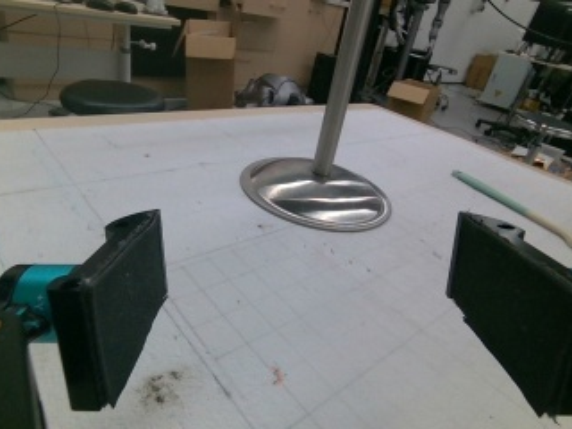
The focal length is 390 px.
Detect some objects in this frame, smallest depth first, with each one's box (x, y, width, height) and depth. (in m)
- metal stand: [240, 0, 150, 231]; 0.355 m
- black round stool: [59, 79, 105, 37]; 1.140 m
- cardboard box: [175, 20, 61, 89]; 2.170 m
- cardboard box: [388, 79, 52, 44]; 2.886 m
- cardboard box: [465, 54, 32, 37]; 4.303 m

